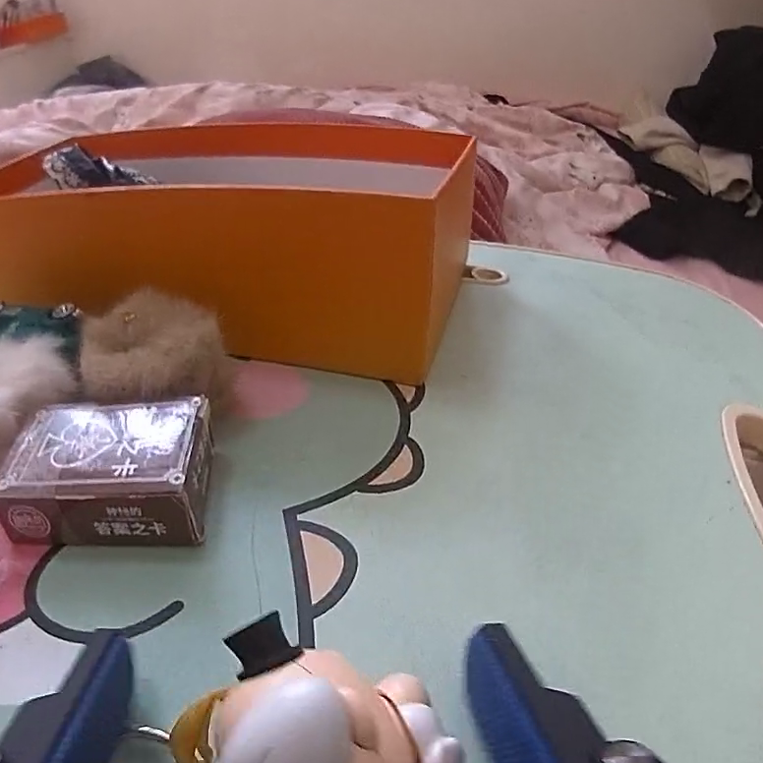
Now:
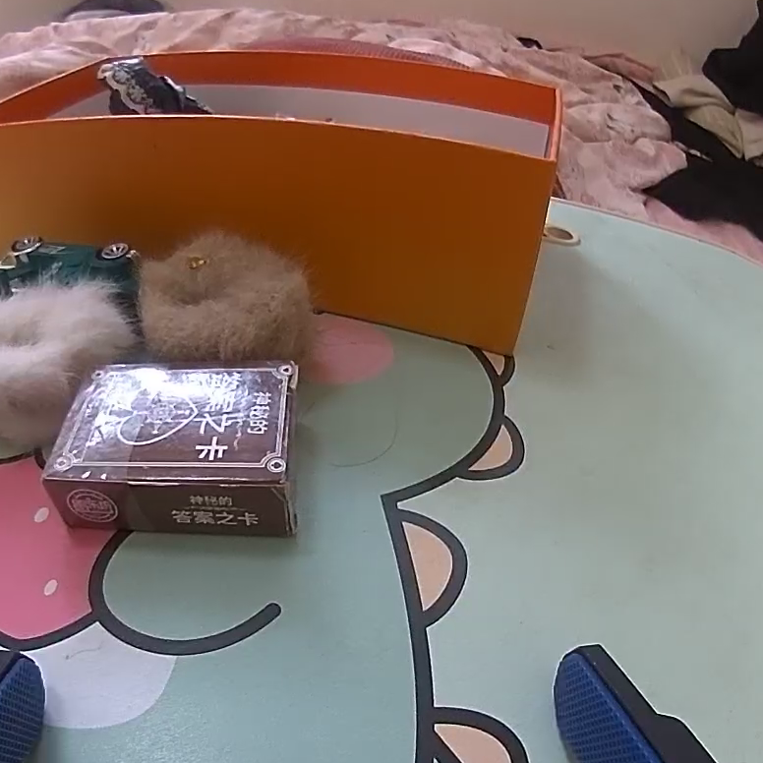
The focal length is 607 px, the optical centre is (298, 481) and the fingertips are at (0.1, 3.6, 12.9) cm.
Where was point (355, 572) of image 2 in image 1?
[253, 574]
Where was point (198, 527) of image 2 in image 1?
[117, 538]
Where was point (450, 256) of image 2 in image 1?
[354, 298]
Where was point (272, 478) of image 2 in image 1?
[172, 489]
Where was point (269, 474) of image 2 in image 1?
[170, 485]
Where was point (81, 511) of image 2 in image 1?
[20, 527]
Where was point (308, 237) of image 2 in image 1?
[236, 291]
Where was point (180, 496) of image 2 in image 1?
[98, 508]
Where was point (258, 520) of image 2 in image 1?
[166, 530]
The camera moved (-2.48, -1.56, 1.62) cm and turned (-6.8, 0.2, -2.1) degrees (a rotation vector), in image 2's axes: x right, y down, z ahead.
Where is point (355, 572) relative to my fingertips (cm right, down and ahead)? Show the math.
Same point in image 1: (253, 574)
Lens distortion: small
With the camera's turn undone = (253, 574) rotated by (6.8, -0.2, 2.1) degrees = (249, 500)
Shift in x = 249 − 355 = -106 px
Pixels from centre = 249 − 298 = -49 px
Depth = (focal length × move right − pixels from centre × move ahead) / shift = (607 × (-2.48) − (-49) × 1.62) / (-106) = (-1505.36 − (-79.38)) / (-106) = -1425.98 / (-106) = 13.5 cm
Right of the camera = (x − centre x) × depth / focal length = (355 − 298) × 13.5 / 607 = 1.3 cm
Down from the camera = (y − centre y) × depth / focal length = (572 − 481) × 13.5 / 607 = 2.0 cm
Offset = (right, down, depth) − fingertips = (1.3, 2.0, 13.5) − (0.1, 3.6, 12.9) = (1.2, -1.6, 0.6) cm
If I closed now, would that point be between the fingertips? maybe
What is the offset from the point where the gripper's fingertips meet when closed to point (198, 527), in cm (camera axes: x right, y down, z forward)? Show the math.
Same point in image 1: (117, 538)
Lens distortion: too large to triangulate
Depth by eye ≈ 13.7 cm
Right of the camera = (x − centre x) × depth / focal length = (198 − 298) × 13.7 / 607 = -2.3 cm
Down from the camera = (y − centre y) × depth / focal length = (527 − 481) × 13.7 / 607 = 1.0 cm
Offset = (right, down, depth) − fingertips = (-2.3, 1.0, 13.7) − (0.1, 3.6, 12.9) = (-2.4, -2.6, 0.8) cm
If I closed now, would that point be between the fingertips? no
